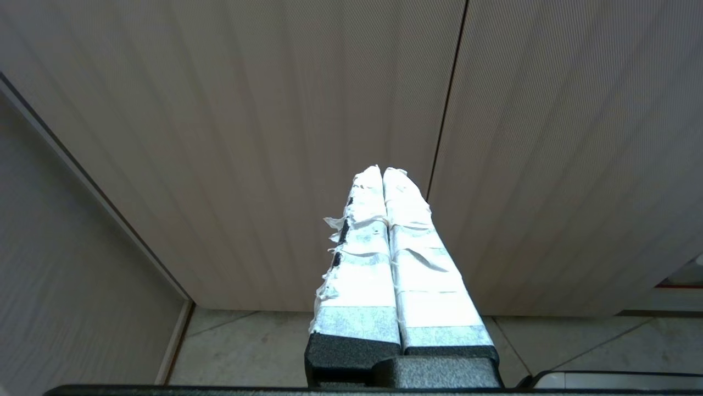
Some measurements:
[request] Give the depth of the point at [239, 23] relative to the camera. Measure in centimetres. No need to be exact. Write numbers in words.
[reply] twenty-nine centimetres
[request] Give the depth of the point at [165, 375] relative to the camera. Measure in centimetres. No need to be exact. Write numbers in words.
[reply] sixty-eight centimetres
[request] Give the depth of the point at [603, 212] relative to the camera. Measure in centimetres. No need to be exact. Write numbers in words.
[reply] forty-six centimetres
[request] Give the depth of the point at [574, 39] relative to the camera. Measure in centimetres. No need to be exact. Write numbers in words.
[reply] twenty-nine centimetres
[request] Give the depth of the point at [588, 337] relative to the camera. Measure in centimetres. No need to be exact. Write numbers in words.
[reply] seventy-three centimetres
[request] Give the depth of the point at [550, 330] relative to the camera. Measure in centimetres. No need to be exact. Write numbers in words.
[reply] seventy-four centimetres
